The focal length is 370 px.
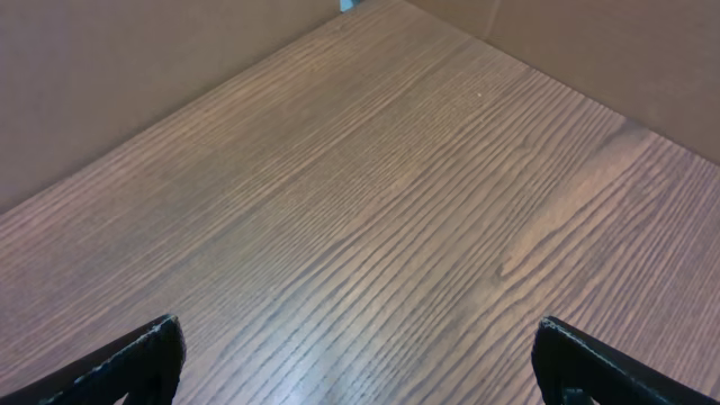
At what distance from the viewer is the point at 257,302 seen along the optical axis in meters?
0.304

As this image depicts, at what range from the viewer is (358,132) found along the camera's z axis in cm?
39.6

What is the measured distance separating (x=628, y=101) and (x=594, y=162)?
0.089 m

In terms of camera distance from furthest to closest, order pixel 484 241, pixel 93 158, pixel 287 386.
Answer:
pixel 93 158 > pixel 484 241 > pixel 287 386

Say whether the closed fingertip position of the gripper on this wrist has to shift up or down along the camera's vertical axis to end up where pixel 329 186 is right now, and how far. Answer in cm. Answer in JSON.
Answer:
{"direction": "up", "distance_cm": 4.9}

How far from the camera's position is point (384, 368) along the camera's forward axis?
10.88 inches

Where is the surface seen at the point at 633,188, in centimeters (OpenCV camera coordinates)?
(27.0, -1.2, 35.3)

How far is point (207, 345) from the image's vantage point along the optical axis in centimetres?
28.7

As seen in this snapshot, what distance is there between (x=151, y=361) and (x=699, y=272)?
0.409m

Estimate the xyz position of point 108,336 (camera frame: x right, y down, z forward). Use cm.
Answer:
(-20.0, 11.0, 29.2)

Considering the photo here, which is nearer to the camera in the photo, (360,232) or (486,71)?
(360,232)

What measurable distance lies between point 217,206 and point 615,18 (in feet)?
1.415

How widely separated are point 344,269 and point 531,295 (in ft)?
0.517

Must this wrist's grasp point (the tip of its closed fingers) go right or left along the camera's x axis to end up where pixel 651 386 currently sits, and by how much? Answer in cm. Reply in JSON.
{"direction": "right", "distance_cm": 4.9}

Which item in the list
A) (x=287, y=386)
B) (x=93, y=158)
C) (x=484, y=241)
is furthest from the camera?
(x=93, y=158)

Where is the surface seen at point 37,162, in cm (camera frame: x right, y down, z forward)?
(-30.7, -3.7, 34.7)

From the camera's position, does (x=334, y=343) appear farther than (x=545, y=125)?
No

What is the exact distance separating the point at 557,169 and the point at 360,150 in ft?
0.657

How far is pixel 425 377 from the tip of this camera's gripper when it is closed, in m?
0.209

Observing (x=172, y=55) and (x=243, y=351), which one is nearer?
(x=243, y=351)

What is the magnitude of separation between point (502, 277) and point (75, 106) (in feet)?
1.376

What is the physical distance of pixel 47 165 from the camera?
354 mm

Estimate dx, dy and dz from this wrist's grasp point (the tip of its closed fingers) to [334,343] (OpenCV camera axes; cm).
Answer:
(-1.7, 7.7, 19.1)

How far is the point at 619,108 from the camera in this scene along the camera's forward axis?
40.2cm

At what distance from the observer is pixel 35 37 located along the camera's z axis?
0.951 feet

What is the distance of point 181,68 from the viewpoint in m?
0.395

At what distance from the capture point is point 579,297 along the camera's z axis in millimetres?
300
